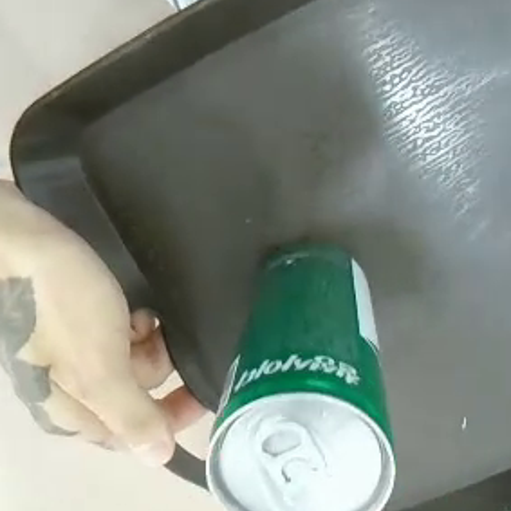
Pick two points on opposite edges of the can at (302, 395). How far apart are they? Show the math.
Physical span ≈ 4.6 cm
Edges: (222, 395), (385, 395)
Span in pixels = 385 − 222 = 163 px
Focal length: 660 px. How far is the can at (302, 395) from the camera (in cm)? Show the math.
Distance = focal length × physical span / span in pixels = 660 × 4.6 / 163 = 18.6 cm
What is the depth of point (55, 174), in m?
0.276
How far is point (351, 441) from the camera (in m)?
0.170
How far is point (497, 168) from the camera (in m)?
0.260
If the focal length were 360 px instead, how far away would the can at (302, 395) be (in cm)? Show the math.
Distance = focal length × physical span / span in pixels = 360 × 4.6 / 163 = 10.2 cm
